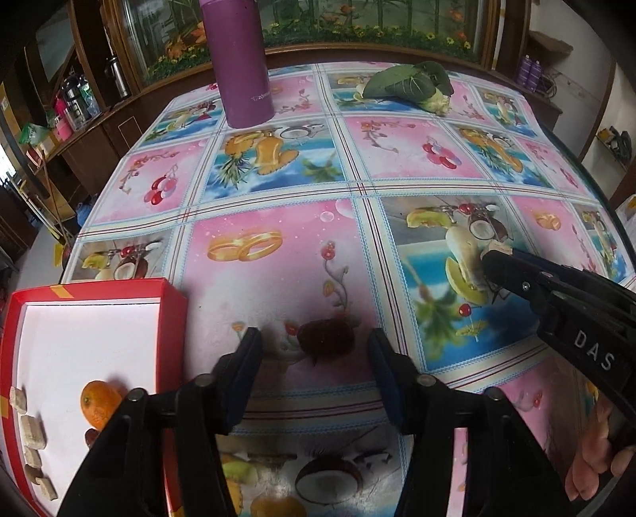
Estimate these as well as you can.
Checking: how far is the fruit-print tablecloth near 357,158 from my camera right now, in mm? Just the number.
208
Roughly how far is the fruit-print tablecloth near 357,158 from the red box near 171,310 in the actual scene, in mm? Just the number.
195
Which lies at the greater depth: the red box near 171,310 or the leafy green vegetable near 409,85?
leafy green vegetable
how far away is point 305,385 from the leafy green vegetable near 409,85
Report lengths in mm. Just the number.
369
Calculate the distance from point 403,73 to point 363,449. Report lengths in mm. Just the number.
417
